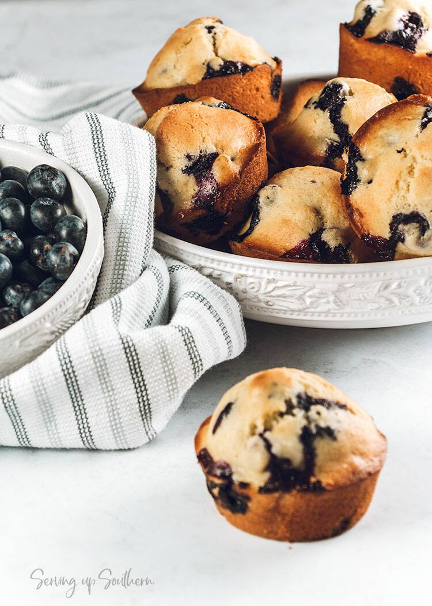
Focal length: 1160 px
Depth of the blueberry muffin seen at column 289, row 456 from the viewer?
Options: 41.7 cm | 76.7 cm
41.7 cm
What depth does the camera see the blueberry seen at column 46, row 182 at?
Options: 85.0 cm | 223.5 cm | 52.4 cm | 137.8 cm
52.4 cm
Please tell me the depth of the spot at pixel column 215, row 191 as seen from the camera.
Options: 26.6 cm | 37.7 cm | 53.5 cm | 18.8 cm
53.5 cm
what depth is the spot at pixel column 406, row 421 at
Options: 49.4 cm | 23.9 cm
49.4 cm
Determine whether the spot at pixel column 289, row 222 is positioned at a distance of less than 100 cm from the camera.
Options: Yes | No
Yes
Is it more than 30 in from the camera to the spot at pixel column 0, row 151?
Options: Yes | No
No
